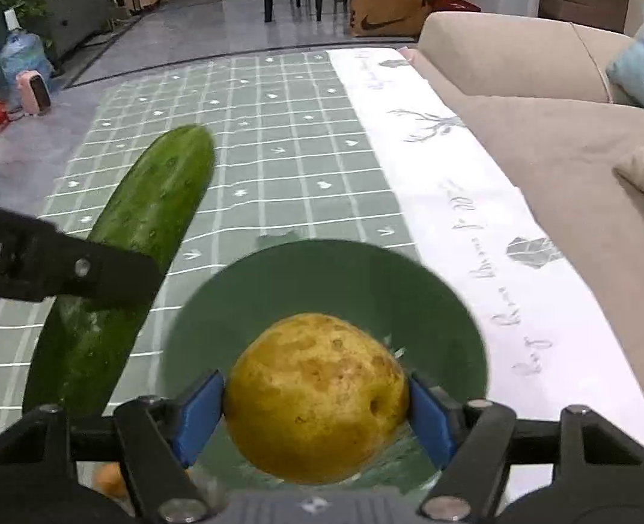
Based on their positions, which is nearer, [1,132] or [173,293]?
[173,293]

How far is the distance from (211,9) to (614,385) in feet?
12.53

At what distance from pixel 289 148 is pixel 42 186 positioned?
122.2cm

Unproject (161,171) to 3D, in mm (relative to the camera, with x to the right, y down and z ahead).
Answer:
(-63, -36, 167)

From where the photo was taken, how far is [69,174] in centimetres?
58.1

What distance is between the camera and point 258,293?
0.33 meters

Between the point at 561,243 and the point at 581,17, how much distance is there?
3167mm

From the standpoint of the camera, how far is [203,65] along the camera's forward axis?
0.86 metres

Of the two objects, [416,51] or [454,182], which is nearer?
[454,182]

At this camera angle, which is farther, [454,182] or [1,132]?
[1,132]

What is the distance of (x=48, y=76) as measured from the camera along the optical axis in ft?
6.68

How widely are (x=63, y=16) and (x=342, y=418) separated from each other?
3251mm

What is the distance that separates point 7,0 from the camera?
1831mm

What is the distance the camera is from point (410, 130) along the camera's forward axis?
2.009ft

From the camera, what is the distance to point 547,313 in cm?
36.6

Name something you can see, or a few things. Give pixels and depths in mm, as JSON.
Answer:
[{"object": "round green plate", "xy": [322, 277], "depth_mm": 335}, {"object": "yellow-brown pear", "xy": [316, 397], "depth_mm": 112}]

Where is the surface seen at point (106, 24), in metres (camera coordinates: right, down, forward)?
(-1.767, -1.974, 3.046)

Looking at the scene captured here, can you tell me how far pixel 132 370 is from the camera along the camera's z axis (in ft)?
1.12
